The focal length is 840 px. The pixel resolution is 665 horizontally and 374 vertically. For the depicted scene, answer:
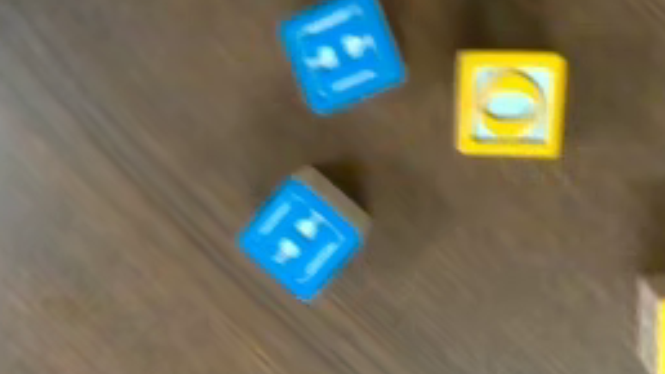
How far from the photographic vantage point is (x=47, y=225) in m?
0.315

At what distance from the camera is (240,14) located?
29.1 cm

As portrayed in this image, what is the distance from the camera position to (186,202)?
305 millimetres

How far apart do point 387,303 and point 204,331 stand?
0.070m

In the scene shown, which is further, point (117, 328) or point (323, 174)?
point (117, 328)

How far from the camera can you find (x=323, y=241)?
0.268 meters

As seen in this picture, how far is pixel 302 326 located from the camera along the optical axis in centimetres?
30.6

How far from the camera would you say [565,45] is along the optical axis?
0.910ft

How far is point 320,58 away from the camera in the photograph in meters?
0.259

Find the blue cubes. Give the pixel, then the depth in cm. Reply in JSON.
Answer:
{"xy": [344, 47], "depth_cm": 25.8}

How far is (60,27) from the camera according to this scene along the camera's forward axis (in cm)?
30.1

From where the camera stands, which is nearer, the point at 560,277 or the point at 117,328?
the point at 560,277

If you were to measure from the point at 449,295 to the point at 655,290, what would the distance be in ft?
0.227

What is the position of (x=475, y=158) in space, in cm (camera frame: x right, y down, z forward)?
(4.9, -0.9, 28.8)

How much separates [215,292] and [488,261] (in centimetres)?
10.0

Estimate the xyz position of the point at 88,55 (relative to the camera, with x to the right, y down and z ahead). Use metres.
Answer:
(-0.087, -0.046, 0.302)

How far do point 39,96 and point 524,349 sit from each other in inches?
7.76
